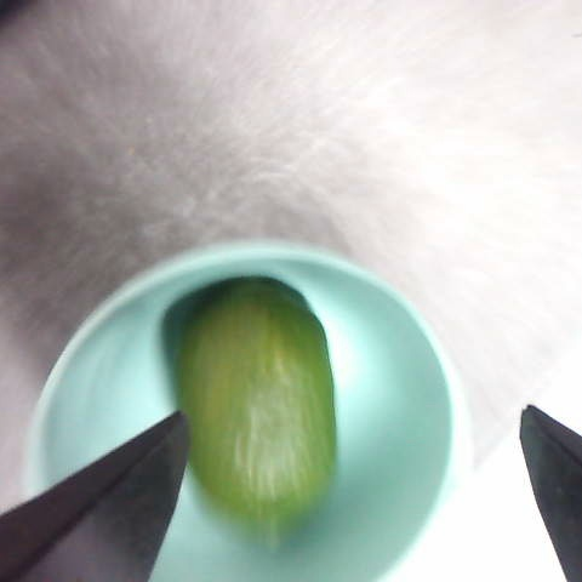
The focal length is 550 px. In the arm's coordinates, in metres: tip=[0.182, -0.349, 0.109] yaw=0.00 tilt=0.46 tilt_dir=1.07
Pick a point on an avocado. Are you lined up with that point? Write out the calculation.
Avocado: at (257, 420)
Where the gripper would land: (327, 395)
Offset right in the picture: about -0.021 m
Offset up in the picture: about -0.005 m
Picture right, in the arm's axes = (cos(yaw), sin(yaw)) = (cos(0.00), sin(0.00)) = (1.000, 0.000)
Picture up, in the arm's axes = (-sin(yaw), cos(yaw)) = (0.000, 1.000)
Move = offset right * picture right + offset up * picture up = -0.021 * (1.000, 0.000) + (-0.005) * (0.000, 1.000) = (-0.021, -0.005) m
New position = tip + move = (0.182, -0.349) + (-0.021, -0.005) = (0.161, -0.354) m
Length of the move = sqrt((-0.021)^2 + (-0.005)^2) = 0.022 m
Lined up (within 0.02 m)? 0.022 >= 0.02, so no
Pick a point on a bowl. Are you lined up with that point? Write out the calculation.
Bowl: at (409, 400)
Where the gripper would land: (327, 395)
Offset right in the picture: about 0.031 m
Offset up in the picture: about -0.005 m
Picture right, in the arm's axes = (cos(yaw), sin(yaw)) = (cos(0.00), sin(0.00)) = (1.000, 0.000)
Picture up, in the arm's axes = (-sin(yaw), cos(yaw)) = (0.000, 1.000)
Move = offset right * picture right + offset up * picture up = 0.031 * (1.000, 0.000) + (-0.005) * (0.000, 1.000) = (0.031, -0.005) m
New position = tip + move = (0.182, -0.349) + (0.031, -0.005) = (0.213, -0.354) m
Length of the move = sqrt(0.031^2 + (-0.005)^2) = 0.031 m
Lined up (within 0.02 m)? 0.031 >= 0.02, so no
